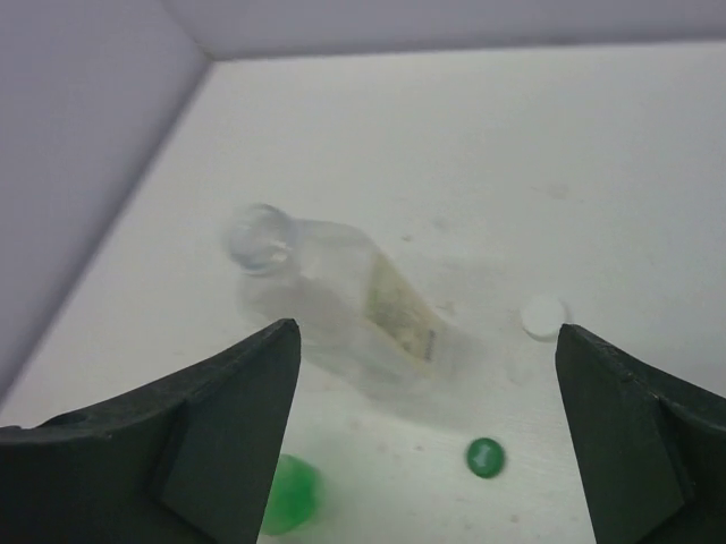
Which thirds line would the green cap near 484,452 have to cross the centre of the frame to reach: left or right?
left

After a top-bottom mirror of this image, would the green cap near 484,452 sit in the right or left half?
right

